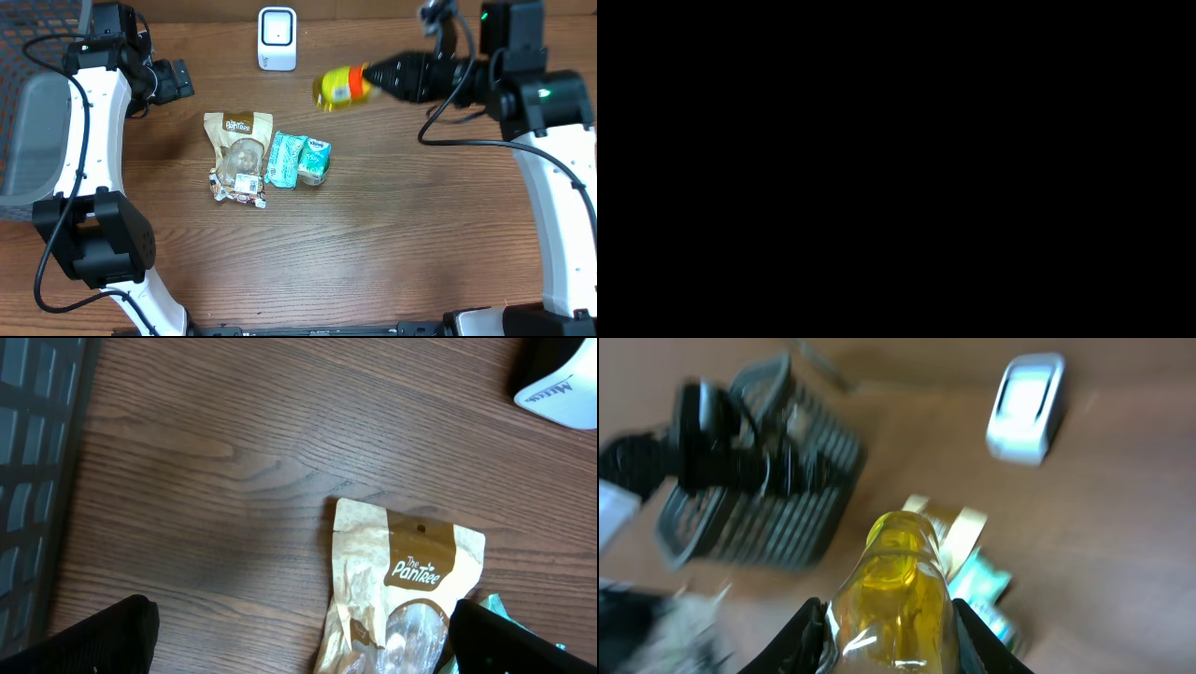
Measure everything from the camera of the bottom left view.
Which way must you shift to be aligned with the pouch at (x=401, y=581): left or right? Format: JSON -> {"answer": "right"}
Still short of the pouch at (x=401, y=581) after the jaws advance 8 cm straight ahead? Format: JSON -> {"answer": true}
